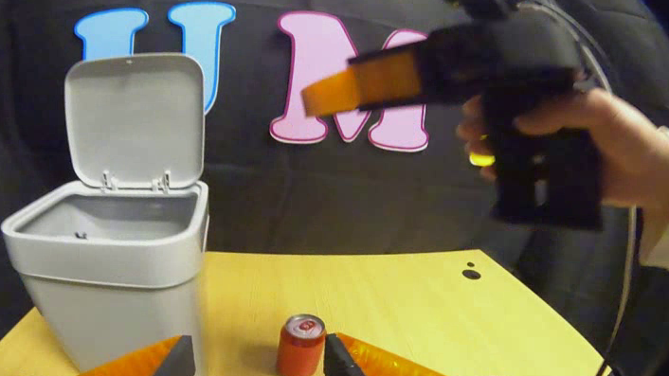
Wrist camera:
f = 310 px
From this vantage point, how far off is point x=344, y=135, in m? 0.630
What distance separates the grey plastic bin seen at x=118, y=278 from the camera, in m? 0.194
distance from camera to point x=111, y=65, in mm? 270
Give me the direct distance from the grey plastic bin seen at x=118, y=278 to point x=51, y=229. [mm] 168
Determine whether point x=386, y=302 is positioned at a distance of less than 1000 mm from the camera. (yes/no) yes
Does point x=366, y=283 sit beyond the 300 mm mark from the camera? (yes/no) yes
